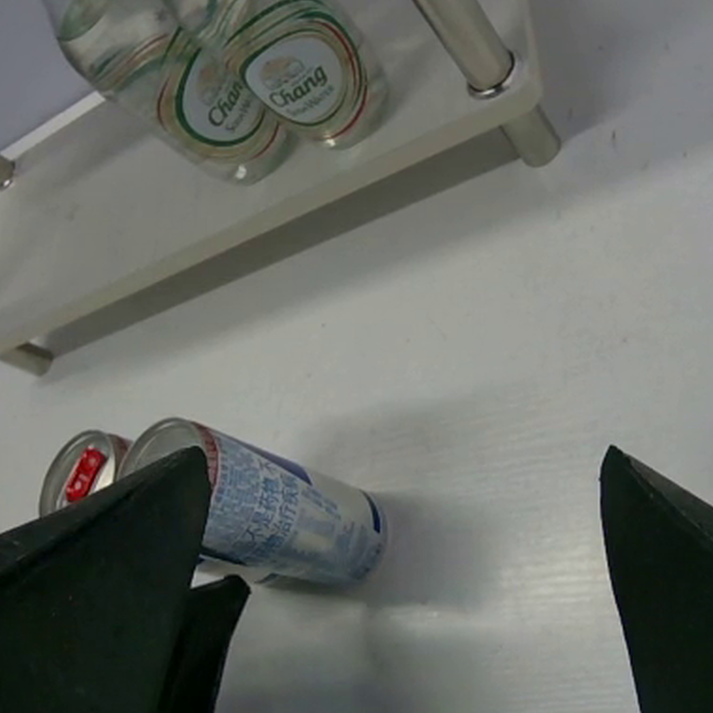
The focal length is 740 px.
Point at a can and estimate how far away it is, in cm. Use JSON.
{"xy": [288, 520], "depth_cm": 32.4}
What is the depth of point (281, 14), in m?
0.34
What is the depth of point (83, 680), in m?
0.10
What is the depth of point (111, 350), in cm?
58.4
